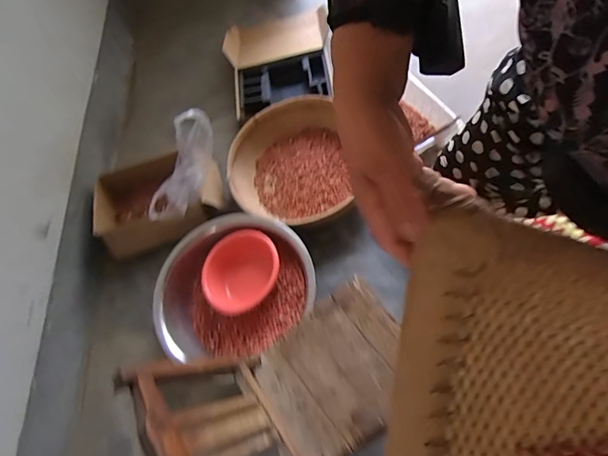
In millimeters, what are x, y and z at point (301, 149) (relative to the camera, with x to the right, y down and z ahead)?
(-10, -282, 1422)

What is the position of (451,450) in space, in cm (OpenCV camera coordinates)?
(12.8, 19.4, 34.4)

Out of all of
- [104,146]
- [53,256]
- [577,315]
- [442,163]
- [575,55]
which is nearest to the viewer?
[575,55]

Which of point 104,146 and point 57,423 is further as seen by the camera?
point 104,146

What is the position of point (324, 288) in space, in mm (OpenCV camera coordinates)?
(62, 178, 1165)

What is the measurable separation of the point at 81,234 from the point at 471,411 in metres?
1.426

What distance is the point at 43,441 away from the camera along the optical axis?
1012 millimetres

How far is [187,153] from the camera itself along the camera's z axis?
1.257 m

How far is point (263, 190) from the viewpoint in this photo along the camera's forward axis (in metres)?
1.384

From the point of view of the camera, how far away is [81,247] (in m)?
1.386

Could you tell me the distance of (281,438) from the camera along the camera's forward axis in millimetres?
728

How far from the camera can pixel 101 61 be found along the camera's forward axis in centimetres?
179.6

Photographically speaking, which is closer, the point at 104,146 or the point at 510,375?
the point at 510,375

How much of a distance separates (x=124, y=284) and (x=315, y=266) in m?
0.690

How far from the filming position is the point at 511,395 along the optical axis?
34.1cm

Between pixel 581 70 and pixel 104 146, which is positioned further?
pixel 104 146

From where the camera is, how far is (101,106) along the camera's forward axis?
6.144 feet

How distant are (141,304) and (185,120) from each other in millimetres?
653

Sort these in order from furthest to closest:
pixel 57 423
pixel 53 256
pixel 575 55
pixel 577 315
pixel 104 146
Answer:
pixel 104 146 → pixel 53 256 → pixel 57 423 → pixel 577 315 → pixel 575 55

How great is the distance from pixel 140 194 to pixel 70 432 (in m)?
0.759

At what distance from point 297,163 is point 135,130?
3.794 ft

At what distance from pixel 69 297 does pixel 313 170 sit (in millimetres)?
902

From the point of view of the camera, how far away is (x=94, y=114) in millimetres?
1857
